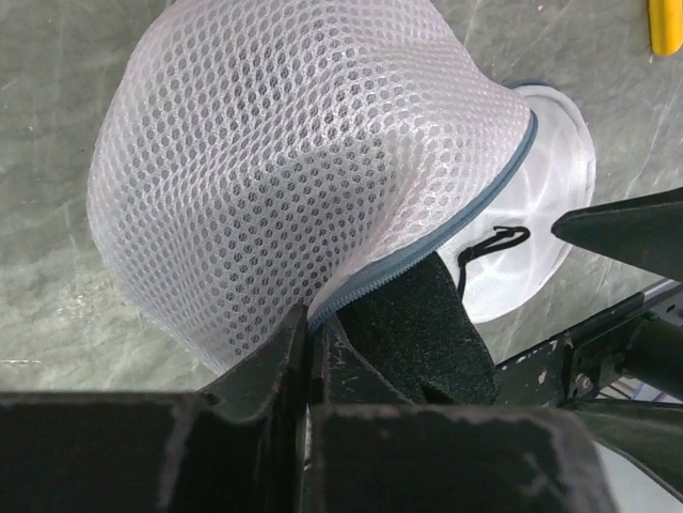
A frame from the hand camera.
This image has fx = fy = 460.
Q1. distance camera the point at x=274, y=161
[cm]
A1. 12.3

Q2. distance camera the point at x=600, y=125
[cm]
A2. 34.4

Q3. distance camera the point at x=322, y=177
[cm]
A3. 12.3

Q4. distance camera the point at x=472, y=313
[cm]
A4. 31.6

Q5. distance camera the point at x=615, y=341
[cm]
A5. 42.9

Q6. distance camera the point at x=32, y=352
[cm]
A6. 19.4

